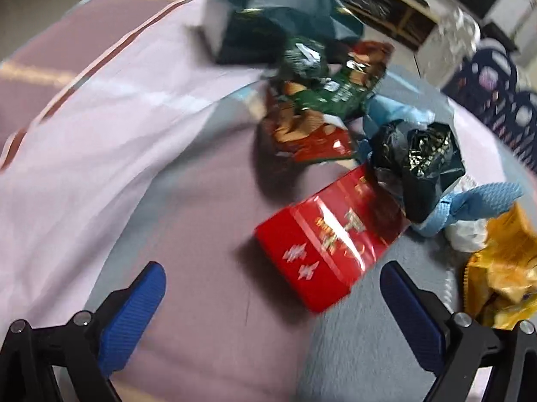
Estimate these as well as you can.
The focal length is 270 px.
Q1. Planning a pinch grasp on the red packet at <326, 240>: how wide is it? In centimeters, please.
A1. 5.5 cm.

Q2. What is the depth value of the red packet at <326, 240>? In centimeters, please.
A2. 14.3 cm.

